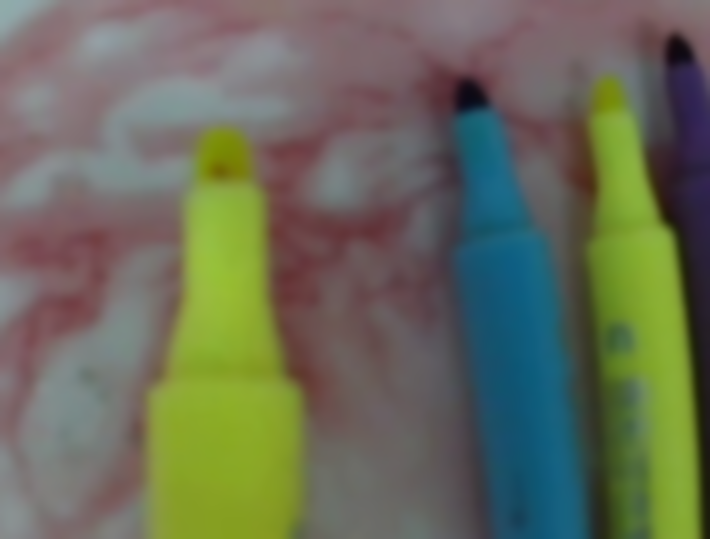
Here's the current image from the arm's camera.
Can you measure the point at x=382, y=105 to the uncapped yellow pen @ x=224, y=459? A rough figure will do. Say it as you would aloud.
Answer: seven centimetres
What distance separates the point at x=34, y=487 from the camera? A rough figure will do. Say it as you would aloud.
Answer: twelve centimetres
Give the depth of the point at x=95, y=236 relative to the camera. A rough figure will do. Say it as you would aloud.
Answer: thirteen centimetres
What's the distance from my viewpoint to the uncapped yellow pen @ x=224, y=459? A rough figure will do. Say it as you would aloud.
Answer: eight centimetres
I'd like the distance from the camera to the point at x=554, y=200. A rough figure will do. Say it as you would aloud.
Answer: thirteen centimetres
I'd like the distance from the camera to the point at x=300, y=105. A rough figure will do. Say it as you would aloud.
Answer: thirteen centimetres
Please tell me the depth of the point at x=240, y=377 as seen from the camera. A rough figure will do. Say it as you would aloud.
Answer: eight centimetres
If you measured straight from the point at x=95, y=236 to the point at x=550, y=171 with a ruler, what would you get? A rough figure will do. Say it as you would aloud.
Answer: seven centimetres
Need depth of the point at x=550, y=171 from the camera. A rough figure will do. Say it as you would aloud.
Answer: fourteen centimetres
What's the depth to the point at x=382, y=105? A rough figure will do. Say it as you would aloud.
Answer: thirteen centimetres
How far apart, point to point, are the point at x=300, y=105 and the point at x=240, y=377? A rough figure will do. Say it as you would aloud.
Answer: six centimetres
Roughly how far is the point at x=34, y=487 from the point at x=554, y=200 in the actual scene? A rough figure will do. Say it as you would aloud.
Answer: nine centimetres
